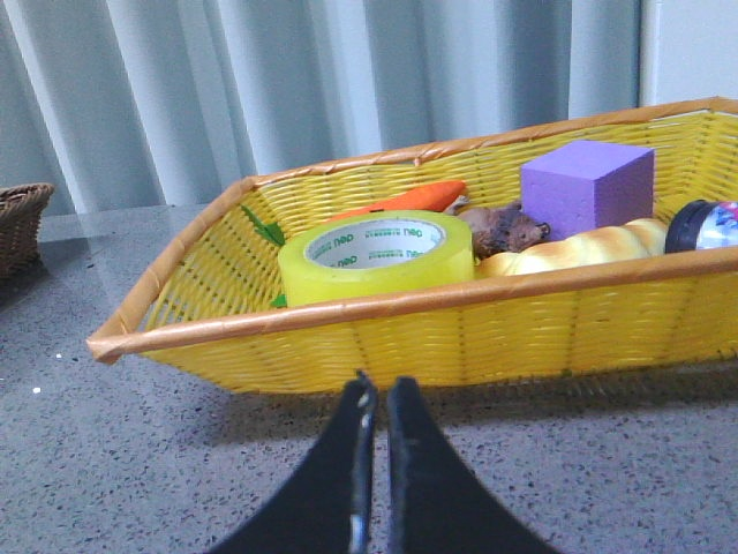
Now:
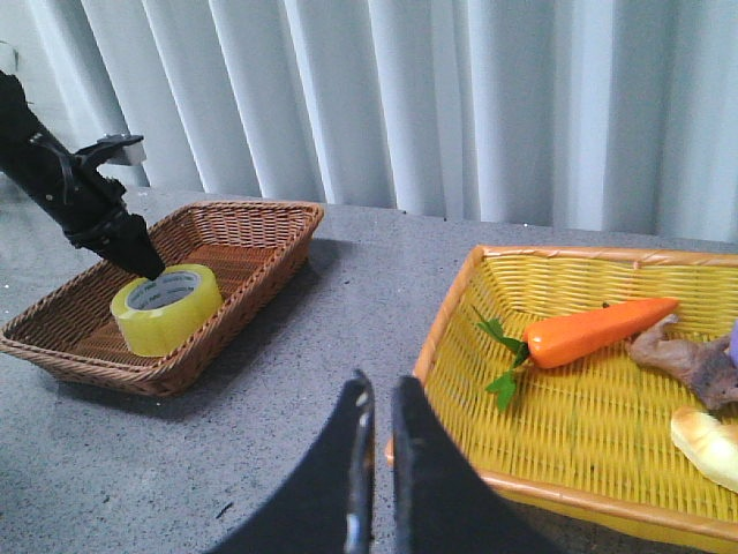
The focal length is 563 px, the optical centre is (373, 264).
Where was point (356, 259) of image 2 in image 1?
[107, 246]
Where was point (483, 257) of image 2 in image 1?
[254, 187]
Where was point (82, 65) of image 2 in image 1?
out of view
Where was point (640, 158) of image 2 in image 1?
[409, 106]
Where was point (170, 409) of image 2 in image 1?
out of view
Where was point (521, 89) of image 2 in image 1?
[280, 44]
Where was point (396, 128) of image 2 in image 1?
[149, 108]
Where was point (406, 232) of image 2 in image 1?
[175, 218]
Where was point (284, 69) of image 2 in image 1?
[1, 56]
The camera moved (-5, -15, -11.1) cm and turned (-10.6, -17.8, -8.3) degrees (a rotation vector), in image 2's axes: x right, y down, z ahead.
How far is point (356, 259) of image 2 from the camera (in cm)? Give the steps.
Match in image 1: (107, 246)
Lens distortion: small
Without the rotation = (107, 246) rotated by (10.6, 17.8, 8.3) degrees = (307, 122)
Shift in y = 122 - 259 = -137 px
Pixels from centre = 122 - 264 = -142 px
Depth = (focal length × move down - pixels from centre × move ahead) / shift = (563 × (-15) - (-142) × (-11.1)) / (-137) = (-8445 - 1576.2) / (-137) = -10021.2 / (-137) = 73.1 cm
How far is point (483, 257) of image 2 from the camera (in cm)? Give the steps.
Match in image 1: (254, 187)
Lens distortion: small
Without the rotation = (254, 187) rotated by (10.6, 17.8, 8.3) degrees = (450, 74)
Shift in y = 74 - 257 = -183 px
Pixels from centre = 74 - 264 = -190 px
Depth = (focal length × move down - pixels from centre × move ahead) / shift = (563 × (-15) - (-190) × (-11.1)) / (-183) = (-8445 - 2109) / (-183) = -10554 / (-183) = 57.7 cm
